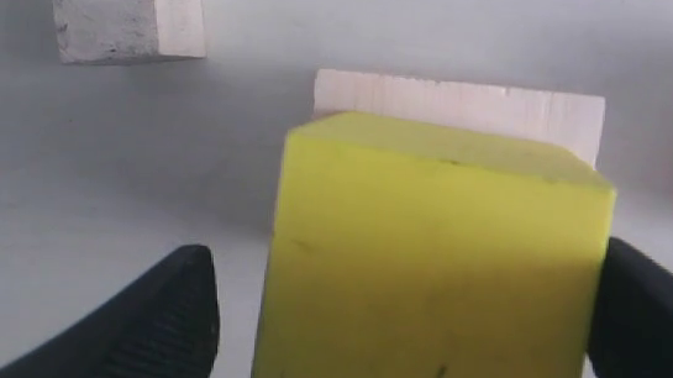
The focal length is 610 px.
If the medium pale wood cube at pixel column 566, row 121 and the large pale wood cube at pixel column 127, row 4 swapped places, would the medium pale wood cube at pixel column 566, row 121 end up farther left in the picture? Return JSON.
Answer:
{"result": "yes"}
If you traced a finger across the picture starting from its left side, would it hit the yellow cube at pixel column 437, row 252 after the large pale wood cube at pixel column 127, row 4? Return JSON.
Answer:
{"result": "yes"}
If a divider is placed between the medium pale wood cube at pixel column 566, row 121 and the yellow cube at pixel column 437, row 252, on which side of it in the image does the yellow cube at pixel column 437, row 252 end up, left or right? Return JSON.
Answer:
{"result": "left"}
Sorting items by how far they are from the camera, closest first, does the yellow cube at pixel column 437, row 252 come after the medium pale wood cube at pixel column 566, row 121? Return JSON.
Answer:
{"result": "no"}
